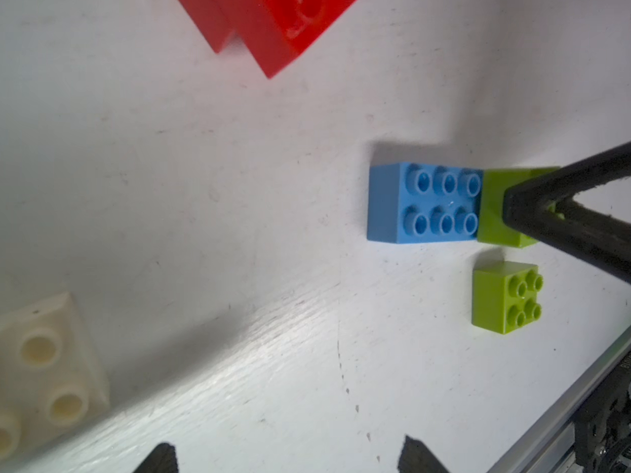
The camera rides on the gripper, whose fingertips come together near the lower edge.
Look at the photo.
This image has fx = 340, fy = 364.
How should I move — left/right, up/down — so the gripper aims at the blue brick at 424,200?
5.6 cm right, 4.6 cm up.
Estimate the distance between the camera and the blue brick at 424,200.
14.6 cm.
How far does the lime-green brick at 508,284 sit from the gripper fingertips?
15.4 cm.
